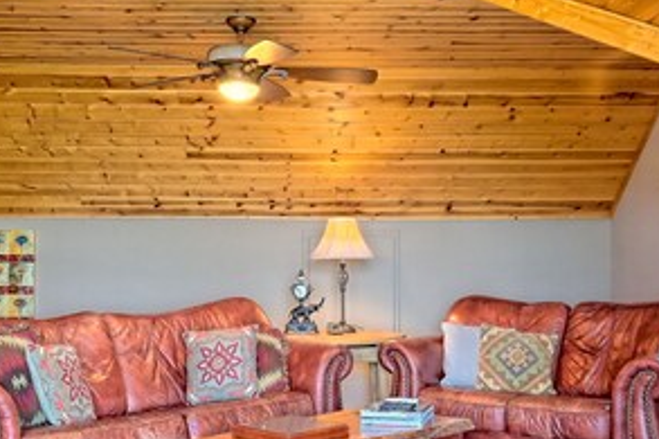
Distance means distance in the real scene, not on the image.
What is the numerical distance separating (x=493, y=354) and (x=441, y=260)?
56.7 inches

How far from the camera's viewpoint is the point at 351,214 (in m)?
6.30

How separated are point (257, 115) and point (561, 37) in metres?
1.86

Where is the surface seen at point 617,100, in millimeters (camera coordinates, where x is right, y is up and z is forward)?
(1735, 706, 5346)

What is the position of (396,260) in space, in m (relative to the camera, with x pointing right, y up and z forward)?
(0.49, -0.30, 6.34)

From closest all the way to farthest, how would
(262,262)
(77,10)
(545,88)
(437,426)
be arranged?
(437,426)
(77,10)
(545,88)
(262,262)

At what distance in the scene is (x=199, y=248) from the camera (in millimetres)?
6341

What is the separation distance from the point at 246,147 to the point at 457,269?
1.81 m

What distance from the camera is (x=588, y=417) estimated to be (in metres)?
4.21

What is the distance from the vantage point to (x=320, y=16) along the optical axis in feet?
15.0

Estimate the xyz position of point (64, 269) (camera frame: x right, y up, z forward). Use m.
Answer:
(-1.93, -0.37, 6.32)

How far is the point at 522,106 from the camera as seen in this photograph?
17.8ft

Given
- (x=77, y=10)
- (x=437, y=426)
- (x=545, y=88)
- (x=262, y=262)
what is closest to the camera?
(x=437, y=426)

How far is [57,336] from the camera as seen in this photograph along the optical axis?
4.18 m

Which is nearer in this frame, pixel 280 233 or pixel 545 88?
pixel 545 88

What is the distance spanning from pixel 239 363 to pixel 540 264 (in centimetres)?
275

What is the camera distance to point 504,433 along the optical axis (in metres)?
4.52

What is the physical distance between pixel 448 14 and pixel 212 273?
270 cm

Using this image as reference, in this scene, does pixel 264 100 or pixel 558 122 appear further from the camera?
pixel 558 122

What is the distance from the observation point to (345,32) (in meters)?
4.76

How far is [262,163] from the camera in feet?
19.3

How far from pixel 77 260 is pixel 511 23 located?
138 inches

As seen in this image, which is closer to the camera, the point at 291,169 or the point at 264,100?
the point at 264,100
